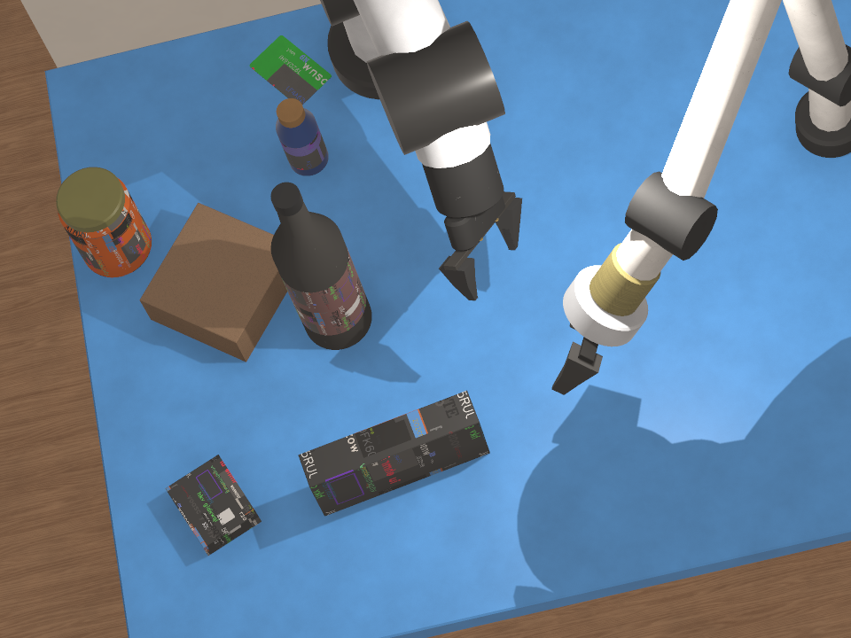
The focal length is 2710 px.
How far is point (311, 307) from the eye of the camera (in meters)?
2.877

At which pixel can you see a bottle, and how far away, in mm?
(300, 138), 2996 mm

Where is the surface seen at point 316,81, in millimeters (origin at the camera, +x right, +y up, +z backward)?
(-126, 274, -3120)

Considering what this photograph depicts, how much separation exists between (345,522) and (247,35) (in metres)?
0.622

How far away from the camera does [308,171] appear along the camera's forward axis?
3.061 meters

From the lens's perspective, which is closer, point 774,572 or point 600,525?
point 600,525

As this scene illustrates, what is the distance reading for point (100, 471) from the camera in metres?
3.931

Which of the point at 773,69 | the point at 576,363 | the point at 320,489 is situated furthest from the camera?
the point at 773,69

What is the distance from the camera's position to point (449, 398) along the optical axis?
283.6 cm

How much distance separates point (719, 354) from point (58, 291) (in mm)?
1444

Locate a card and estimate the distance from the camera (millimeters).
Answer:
[290,70], 3131 millimeters

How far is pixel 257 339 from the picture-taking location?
2989 mm

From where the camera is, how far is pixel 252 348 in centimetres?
298.5

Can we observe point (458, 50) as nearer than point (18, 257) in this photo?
Yes

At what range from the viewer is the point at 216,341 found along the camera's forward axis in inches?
116.95

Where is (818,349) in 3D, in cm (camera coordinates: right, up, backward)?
(41.9, -3.3, -289.2)

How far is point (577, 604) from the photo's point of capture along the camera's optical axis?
3741 millimetres

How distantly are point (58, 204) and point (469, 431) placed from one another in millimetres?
523

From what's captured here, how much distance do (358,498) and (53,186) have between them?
1405 mm
